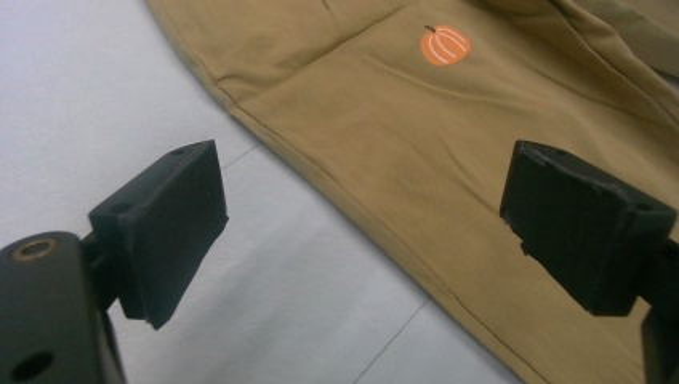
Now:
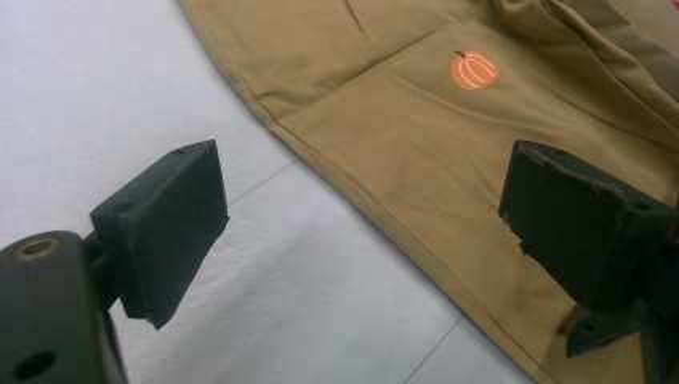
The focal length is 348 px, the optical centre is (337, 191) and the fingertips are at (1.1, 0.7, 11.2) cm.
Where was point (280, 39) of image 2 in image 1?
[241, 19]
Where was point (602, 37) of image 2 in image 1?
[577, 5]
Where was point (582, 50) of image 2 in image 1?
[556, 20]
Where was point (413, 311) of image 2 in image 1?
[383, 298]
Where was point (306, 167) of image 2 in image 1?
[268, 151]
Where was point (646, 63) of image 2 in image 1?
[622, 31]
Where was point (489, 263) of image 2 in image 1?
[457, 244]
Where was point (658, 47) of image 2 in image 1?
[636, 13]
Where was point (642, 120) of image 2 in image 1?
[619, 91]
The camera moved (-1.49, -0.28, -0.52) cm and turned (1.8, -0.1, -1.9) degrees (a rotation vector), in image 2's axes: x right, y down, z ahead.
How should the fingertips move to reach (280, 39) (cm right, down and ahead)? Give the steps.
Same point in image 1: (241, 19)
Lens distortion: small
Without the rotation = (241, 19) rotated by (-1.8, 0.1, 1.9) degrees = (249, 29)
Disparity in x = 249 - 280 = -31 px
Pixels from centre = 249 - 337 = -88 px
Depth = (focal length * move right - pixels from centre * move ahead) / disparity = (348 * (-1.49) - (-88) * (-0.52)) / (-31) = (-518.52 - 45.76) / (-31) = -564.28 / (-31) = 18.2 cm
Right of the camera = (x - centre x) * depth / focal length = (280 - 337) * 18.2 / 348 = -3.0 cm
Down from the camera = (y - centre y) * depth / focal length = (39 - 191) * 18.2 / 348 = -7.9 cm
Offset = (right, down, depth) - fingertips = (-3.0, -7.9, 18.2) - (1.1, 0.7, 11.2) = (-4.1, -8.6, 7.0) cm
If I closed now, would that point be between the fingertips? no
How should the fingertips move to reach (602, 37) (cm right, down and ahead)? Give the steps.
Same point in image 1: (577, 5)
Lens distortion: small
Without the rotation = (577, 5) rotated by (-1.8, 0.1, 1.9) degrees = (580, 27)
Disparity in x = 580 - 602 = -22 px
Pixels from centre = 580 - 337 = 243 px
Depth = (focal length * move right - pixels from centre * move ahead) / disparity = (348 * (-1.49) - 243 * (-0.52)) / (-22) = (-518.52 - (-126.36)) / (-22) = -392.16 / (-22) = 17.8 cm
Right of the camera ≈ 13.7 cm
Down from the camera ≈ -8.0 cm
Offset = (right, down, depth) - fingertips = (13.7, -8.0, 17.8) - (1.1, 0.7, 11.2) = (12.6, -8.7, 6.6) cm
If I closed now, would that point be between the fingertips? no
